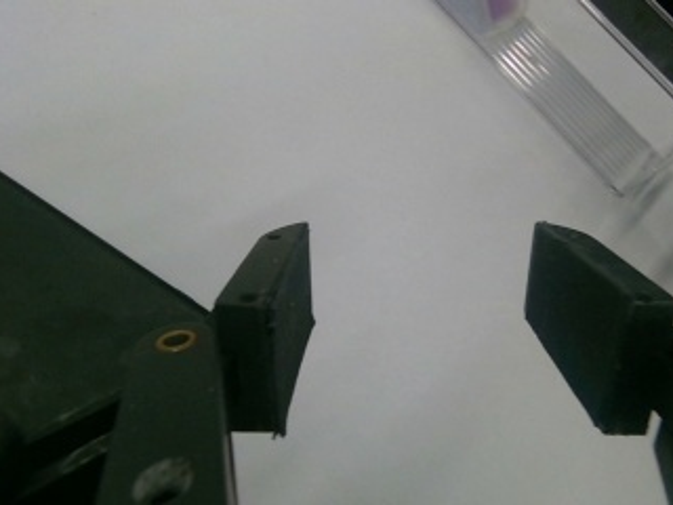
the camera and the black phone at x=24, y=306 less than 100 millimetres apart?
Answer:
nope
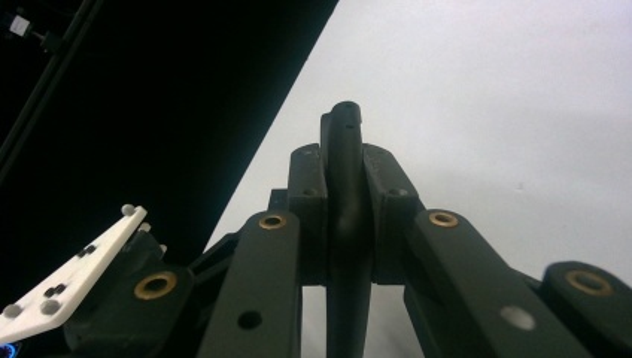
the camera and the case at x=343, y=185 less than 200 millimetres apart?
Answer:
yep
